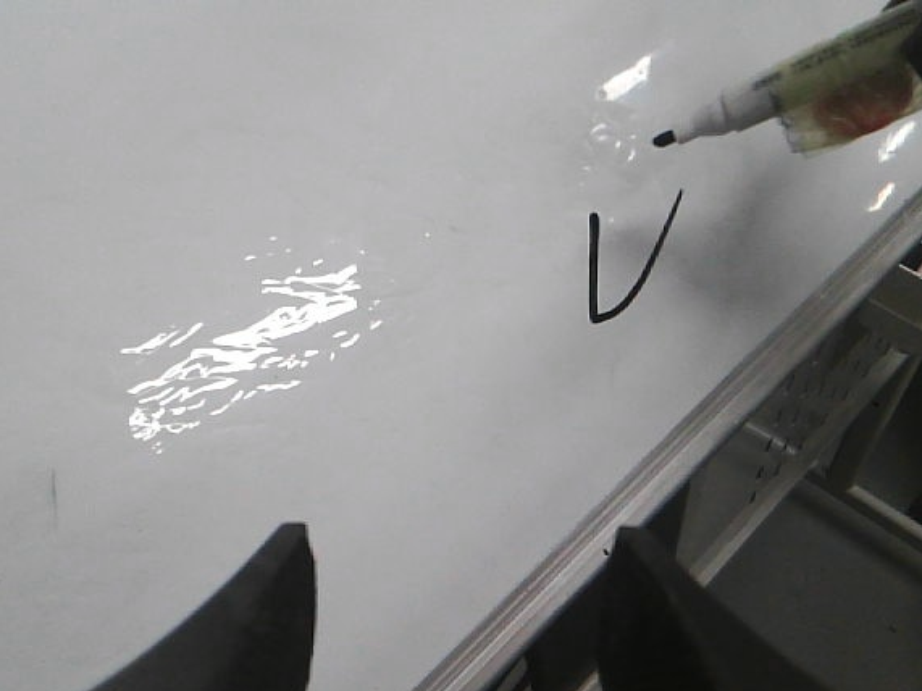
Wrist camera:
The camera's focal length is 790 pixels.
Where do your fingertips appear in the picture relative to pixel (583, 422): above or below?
In the picture, the fingertips are below pixel (583, 422).

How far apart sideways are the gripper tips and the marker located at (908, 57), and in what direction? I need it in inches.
For the marker located at (908, 57): 5.1 in to the right.

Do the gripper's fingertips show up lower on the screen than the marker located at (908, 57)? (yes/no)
Yes.

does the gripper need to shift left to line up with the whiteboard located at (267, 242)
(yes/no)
yes

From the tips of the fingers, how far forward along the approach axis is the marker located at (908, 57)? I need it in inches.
Approximately 5.7 in.

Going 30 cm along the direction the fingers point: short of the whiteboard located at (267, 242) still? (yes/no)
no

